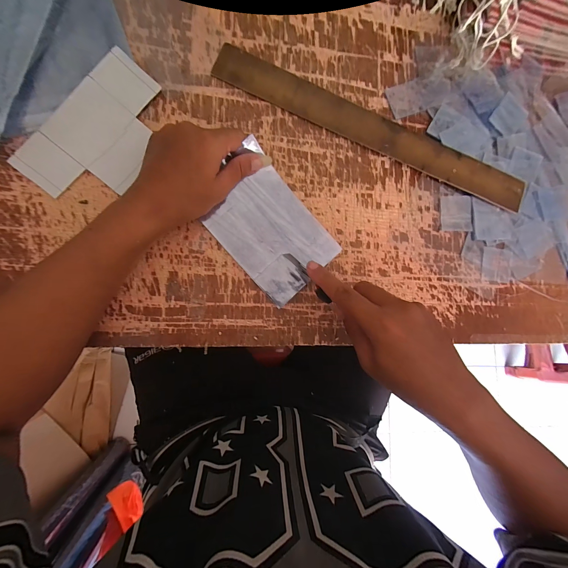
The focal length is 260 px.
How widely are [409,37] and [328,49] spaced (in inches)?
5.04

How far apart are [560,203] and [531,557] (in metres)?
0.428

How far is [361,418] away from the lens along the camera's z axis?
1.620 ft

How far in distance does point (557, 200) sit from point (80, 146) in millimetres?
623

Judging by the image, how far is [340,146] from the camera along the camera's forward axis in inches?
13.41

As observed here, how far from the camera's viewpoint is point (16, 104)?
0.274 m

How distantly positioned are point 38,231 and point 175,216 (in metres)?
0.154

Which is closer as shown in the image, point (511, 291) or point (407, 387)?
point (407, 387)

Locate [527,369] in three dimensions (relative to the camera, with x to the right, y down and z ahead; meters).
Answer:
(1.179, 0.414, 1.271)

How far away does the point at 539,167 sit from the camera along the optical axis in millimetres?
378

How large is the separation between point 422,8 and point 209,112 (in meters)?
0.355

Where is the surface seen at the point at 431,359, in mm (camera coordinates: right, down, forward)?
(128, 66, 229)

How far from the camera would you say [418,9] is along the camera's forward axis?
1.253ft

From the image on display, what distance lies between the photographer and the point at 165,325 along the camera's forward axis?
0.295 m

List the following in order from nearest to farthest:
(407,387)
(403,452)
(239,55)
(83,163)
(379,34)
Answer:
(407,387) → (83,163) → (239,55) → (379,34) → (403,452)

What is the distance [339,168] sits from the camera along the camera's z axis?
1.111 feet

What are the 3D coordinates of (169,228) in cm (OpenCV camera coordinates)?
(-11.6, -5.6, 26.6)

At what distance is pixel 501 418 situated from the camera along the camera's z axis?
10.12 inches

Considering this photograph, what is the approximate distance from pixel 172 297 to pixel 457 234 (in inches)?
14.86

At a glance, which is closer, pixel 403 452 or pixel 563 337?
pixel 563 337

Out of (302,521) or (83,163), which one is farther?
(83,163)

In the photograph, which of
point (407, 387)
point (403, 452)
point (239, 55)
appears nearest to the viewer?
point (407, 387)

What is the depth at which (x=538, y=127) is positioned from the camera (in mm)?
382
